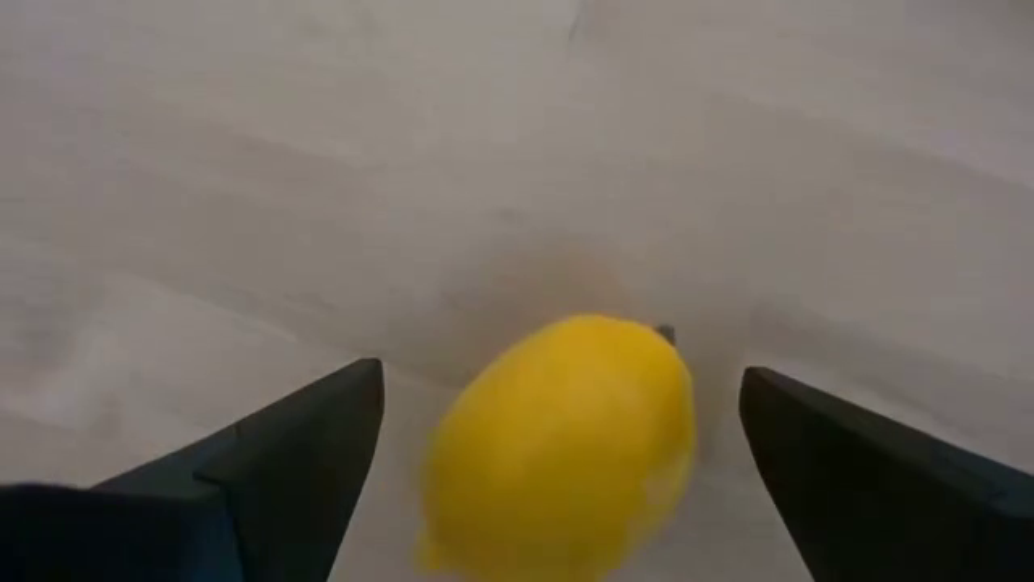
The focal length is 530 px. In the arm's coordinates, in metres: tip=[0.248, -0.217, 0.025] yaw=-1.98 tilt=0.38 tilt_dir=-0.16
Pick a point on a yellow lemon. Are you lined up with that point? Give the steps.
Yellow lemon: at (563, 445)
Spot straight below the gripper: (571, 383)
Gap right in the image ≈ -0.001 m
Gap up in the image ≈ -0.010 m
Image right, in the arm's axes = (cos(yaw), sin(yaw)) = (cos(-1.98), sin(-1.98)) = (-0.398, -0.917)
Image up, in the arm's axes = (-sin(yaw), cos(yaw)) = (0.917, -0.398)
Move = gap right × image right + gap up × image up = -0.001 × (-0.398, -0.917) + (-0.010) × (0.917, -0.398) = (-0.009, 0.005) m
Target = tip + move = (0.248, -0.217) + (-0.009, 0.005) = (0.239, -0.212) m
Distance to move = √((-0.009)² + 0.005²) = 0.010 m
Lined up (within 0.02 m)? 0.010 < 0.02, so yes
